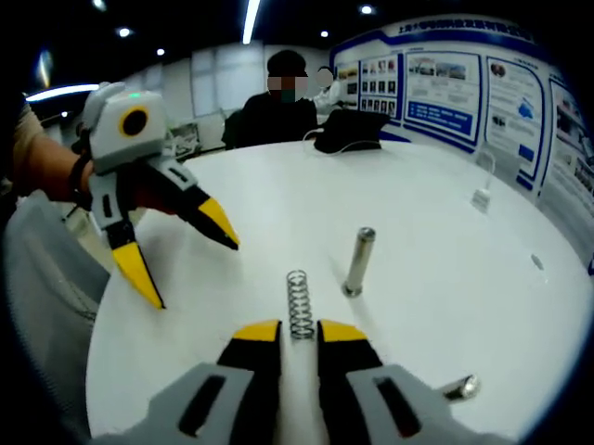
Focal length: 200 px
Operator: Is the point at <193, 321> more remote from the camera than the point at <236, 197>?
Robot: no
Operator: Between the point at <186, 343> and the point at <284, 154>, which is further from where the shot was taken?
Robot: the point at <284, 154>
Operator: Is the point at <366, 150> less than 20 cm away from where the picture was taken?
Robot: no
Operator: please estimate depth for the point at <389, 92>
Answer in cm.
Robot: 214.2 cm
